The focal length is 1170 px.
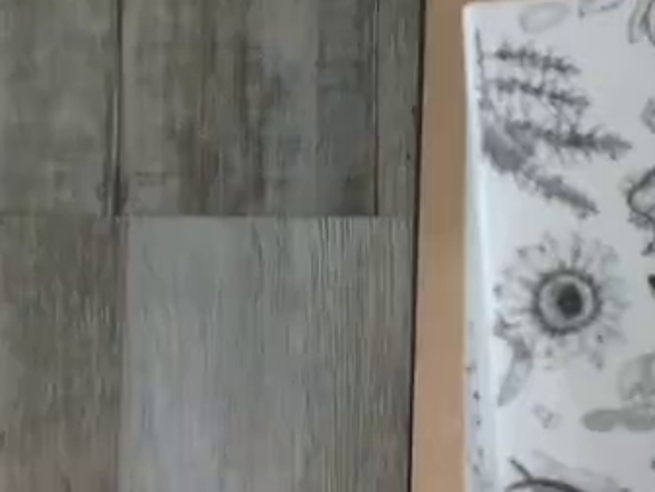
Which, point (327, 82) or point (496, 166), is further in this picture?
point (327, 82)

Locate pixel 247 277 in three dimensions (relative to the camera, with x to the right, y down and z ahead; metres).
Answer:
(-0.026, 0.010, 0.389)

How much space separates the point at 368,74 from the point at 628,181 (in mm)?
277

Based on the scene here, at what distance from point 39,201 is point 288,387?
0.102 metres

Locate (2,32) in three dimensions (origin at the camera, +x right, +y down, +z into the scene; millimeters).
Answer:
(-107, -71, 411)

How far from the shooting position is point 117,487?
0.383 meters

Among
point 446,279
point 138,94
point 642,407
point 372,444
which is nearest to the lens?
point 642,407

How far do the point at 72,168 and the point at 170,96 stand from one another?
4.0 centimetres

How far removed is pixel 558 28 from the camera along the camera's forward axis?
130 millimetres

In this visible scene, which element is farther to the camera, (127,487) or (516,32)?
(127,487)

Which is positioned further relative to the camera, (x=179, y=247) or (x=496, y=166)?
(x=179, y=247)

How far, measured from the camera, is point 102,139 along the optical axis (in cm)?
40.1

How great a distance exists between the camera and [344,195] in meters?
0.391

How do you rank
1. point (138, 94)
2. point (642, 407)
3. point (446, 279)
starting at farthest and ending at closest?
1. point (138, 94)
2. point (446, 279)
3. point (642, 407)

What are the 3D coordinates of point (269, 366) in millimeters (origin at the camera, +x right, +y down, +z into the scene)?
(-19, 39, 384)

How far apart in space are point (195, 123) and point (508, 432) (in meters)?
0.288

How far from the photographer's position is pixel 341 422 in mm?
379

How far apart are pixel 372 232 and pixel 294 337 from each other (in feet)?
0.141

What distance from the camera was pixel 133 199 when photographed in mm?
397

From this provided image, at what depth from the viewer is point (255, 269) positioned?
0.390m

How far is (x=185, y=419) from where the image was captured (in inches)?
15.12

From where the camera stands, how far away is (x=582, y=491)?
120mm

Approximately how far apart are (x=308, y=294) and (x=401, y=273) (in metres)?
0.031
